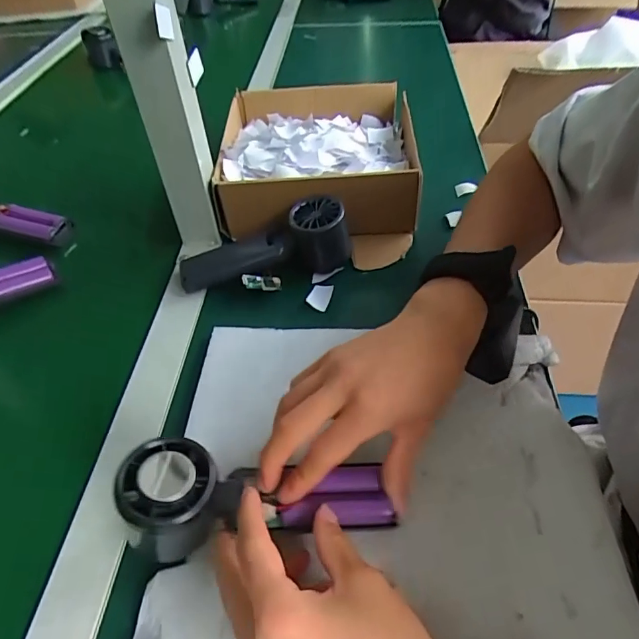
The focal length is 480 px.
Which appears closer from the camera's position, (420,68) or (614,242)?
(614,242)

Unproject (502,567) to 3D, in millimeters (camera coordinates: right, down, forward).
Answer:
(108, 147, 286)

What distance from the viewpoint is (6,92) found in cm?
91.1

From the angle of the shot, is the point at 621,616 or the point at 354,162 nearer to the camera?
the point at 621,616

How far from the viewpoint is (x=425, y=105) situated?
118.1 cm

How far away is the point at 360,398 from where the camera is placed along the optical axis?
0.898ft

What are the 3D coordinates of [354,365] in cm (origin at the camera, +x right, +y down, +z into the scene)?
(2.1, 2.7, 28.5)

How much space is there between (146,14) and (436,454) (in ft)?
1.21

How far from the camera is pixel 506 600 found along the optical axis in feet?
0.90

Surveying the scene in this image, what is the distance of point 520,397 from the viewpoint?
14.21 inches

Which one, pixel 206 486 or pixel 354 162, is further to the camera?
pixel 354 162

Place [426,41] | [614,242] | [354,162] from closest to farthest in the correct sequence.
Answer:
[614,242], [354,162], [426,41]

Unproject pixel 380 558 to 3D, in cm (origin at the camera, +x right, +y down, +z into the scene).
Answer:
(3.8, 14.8, 29.8)

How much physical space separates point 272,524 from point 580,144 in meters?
0.32

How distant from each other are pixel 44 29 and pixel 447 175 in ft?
3.60

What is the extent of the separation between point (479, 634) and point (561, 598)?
0.05 meters

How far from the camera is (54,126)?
1.02m

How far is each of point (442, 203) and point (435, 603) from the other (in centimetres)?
133.0

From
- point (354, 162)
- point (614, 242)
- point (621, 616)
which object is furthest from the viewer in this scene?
point (354, 162)

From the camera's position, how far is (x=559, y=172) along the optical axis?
1.197ft

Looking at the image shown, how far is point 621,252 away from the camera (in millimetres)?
374

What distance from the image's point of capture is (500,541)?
296 mm

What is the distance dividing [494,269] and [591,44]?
0.87m
